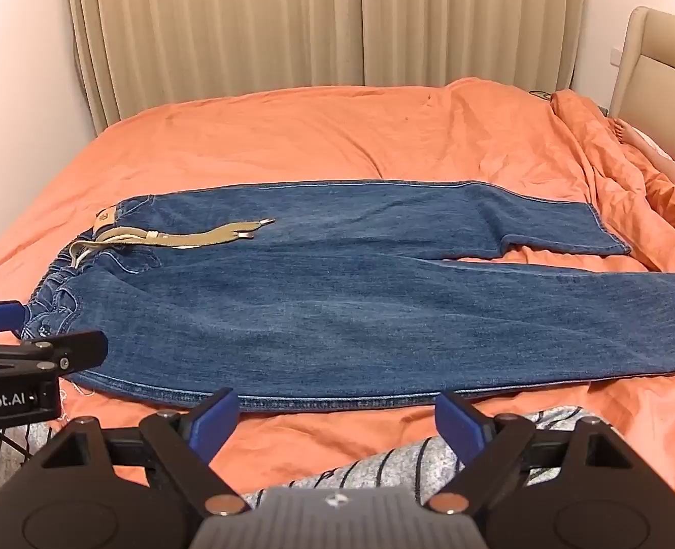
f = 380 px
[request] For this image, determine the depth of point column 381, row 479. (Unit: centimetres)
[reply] ~23.3 cm
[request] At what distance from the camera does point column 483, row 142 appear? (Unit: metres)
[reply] ~0.773 m
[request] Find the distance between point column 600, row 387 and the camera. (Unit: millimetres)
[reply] ~312 mm
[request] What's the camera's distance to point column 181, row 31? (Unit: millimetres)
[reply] ~1283 mm
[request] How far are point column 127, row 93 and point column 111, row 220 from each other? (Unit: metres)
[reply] ~1.270 m
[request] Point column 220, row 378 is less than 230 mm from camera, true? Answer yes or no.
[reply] No
